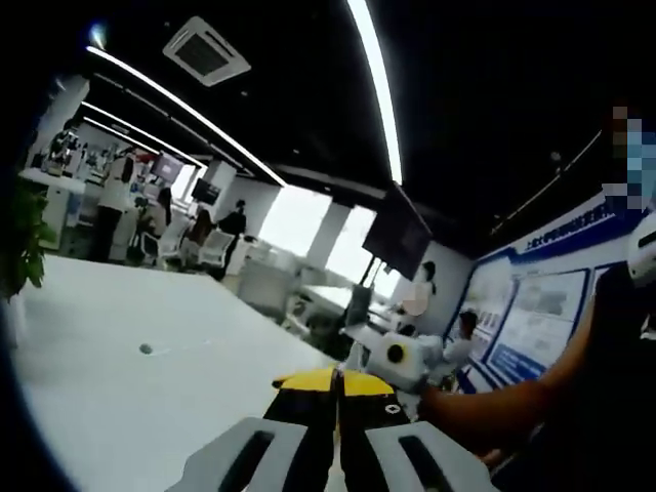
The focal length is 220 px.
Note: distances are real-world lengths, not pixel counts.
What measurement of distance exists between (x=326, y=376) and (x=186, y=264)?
3.526 meters

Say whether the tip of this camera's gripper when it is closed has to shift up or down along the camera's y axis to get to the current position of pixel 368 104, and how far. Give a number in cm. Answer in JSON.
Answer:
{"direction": "up", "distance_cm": 187.4}

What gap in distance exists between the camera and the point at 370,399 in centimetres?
7.4

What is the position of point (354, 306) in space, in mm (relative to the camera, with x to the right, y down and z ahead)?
(77, 202, 1121)

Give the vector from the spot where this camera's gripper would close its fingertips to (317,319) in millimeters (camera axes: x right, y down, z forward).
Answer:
(-243, 517, 2245)

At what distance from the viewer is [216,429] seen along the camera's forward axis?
0.981 feet

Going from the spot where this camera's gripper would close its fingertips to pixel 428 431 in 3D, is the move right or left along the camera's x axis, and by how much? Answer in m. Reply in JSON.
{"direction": "right", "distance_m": 0.031}

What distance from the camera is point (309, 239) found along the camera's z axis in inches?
204.32

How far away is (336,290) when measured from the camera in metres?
3.218

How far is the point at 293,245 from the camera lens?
5.251 m

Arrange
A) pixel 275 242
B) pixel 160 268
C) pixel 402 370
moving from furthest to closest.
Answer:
1. pixel 275 242
2. pixel 160 268
3. pixel 402 370

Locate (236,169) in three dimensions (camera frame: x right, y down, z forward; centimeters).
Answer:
(-301.8, -289.2, 536.9)

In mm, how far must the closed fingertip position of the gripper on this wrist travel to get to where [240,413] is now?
451

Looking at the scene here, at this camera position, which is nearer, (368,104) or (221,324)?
(221,324)

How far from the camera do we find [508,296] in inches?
79.60

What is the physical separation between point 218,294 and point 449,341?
12.196 feet

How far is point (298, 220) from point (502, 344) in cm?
494.5

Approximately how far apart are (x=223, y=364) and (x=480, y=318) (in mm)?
3194

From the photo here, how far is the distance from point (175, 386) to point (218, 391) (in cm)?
11.6

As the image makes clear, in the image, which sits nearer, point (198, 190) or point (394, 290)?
point (198, 190)

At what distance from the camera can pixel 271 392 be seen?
0.526 meters

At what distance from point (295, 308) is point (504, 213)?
3.290 metres

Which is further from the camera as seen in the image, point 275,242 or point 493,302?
point 275,242

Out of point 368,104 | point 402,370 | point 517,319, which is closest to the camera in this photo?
point 402,370

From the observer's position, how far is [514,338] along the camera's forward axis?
1.528 metres

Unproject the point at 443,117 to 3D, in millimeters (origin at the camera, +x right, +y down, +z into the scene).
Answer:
(1036, -1505, 1588)

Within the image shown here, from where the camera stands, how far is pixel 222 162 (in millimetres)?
4862
